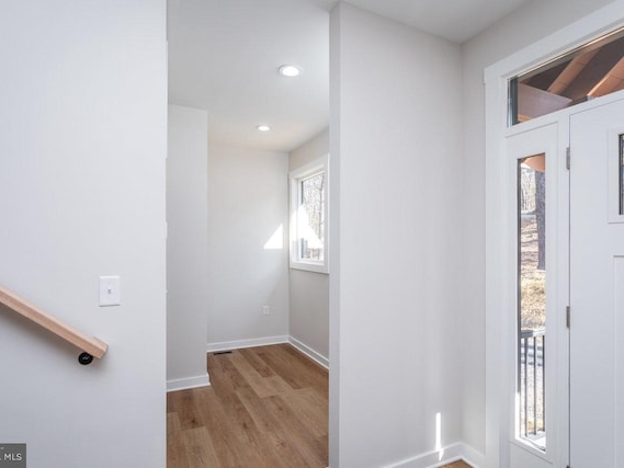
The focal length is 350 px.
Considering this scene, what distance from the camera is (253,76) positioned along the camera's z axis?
2.63m

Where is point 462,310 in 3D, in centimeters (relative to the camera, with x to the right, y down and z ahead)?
(96, 49, 225)

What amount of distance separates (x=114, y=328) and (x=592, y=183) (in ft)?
7.05

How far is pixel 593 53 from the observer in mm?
1691

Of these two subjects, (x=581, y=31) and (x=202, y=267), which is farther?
(x=202, y=267)

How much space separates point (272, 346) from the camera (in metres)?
4.54

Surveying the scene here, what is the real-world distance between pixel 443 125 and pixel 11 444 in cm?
255

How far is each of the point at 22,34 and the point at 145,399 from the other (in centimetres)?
142

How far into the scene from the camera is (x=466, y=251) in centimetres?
225

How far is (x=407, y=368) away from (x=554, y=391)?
2.34ft

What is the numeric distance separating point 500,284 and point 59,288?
215 cm

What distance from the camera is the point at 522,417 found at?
193 centimetres

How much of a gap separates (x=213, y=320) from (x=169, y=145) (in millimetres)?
2256

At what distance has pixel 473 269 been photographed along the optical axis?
7.21 feet

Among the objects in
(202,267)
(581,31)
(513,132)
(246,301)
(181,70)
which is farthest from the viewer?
(246,301)

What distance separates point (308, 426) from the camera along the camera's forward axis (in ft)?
8.31

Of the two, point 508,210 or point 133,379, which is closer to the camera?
point 133,379

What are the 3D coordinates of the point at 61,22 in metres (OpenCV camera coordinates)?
(-0.92, -0.78, 1.25)

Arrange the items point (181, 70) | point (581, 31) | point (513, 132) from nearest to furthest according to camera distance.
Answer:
point (581, 31)
point (513, 132)
point (181, 70)

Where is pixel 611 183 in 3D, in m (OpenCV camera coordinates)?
(1.32, -0.22, 1.56)

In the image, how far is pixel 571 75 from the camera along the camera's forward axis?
1752 millimetres

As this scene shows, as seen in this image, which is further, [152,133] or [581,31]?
[581,31]

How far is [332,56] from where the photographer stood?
6.35 feet
